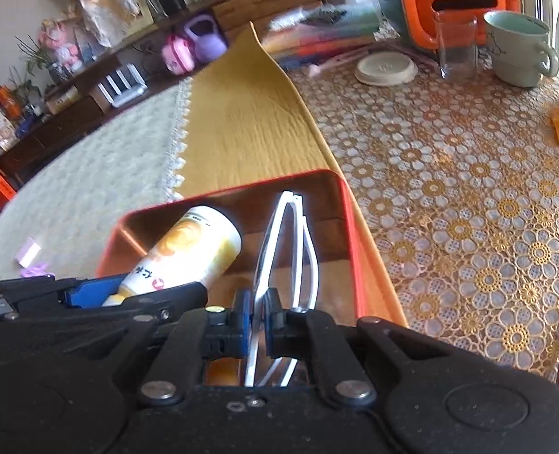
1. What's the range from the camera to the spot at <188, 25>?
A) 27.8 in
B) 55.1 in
B) 55.1 in
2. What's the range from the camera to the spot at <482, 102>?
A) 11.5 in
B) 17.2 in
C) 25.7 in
A) 11.5 in
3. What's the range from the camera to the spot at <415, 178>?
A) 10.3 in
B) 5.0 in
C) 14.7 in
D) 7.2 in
A) 10.3 in
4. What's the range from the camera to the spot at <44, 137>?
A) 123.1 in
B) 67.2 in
B) 67.2 in
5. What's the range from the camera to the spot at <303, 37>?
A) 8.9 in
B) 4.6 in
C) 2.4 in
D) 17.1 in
D) 17.1 in
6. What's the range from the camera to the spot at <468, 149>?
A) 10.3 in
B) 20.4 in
A) 10.3 in
